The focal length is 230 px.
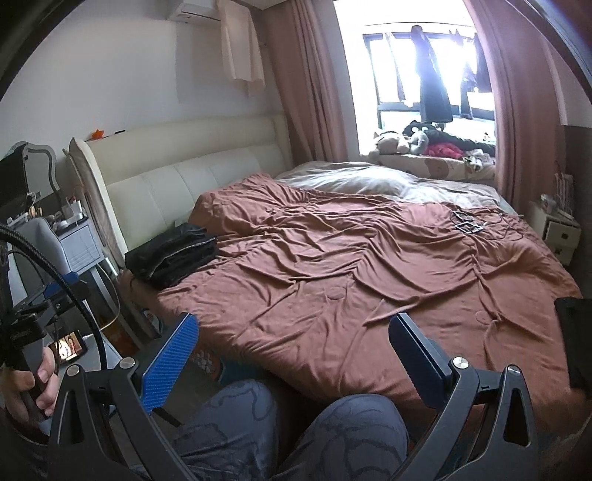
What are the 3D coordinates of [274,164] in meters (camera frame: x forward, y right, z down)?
(1.740, -0.154, -0.704)

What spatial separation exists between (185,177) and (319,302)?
1027 millimetres

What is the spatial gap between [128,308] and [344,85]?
1967mm

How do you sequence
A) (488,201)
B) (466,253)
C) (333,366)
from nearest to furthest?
(333,366) → (466,253) → (488,201)

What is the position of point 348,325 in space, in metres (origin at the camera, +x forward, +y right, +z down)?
(0.463, 0.115, 0.149)

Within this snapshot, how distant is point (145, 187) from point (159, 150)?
22.8 cm

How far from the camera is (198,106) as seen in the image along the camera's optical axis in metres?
1.18

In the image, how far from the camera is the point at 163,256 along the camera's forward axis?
2.064 ft

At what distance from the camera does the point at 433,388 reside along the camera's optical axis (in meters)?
0.07

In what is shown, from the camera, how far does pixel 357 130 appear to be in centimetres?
156.0

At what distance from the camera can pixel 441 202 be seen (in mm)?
996

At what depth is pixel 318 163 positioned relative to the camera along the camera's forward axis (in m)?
1.66

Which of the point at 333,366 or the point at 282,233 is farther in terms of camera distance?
the point at 282,233

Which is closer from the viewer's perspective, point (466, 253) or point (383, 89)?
point (466, 253)

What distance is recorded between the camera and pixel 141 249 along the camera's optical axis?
27.03 inches

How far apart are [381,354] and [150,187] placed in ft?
3.84

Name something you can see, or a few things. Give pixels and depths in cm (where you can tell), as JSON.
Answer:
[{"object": "nightstand", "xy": [83, 245]}, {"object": "lit phone", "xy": [70, 344]}, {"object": "bed", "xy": [370, 266], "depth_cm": 65.7}]

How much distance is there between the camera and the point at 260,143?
1630 mm
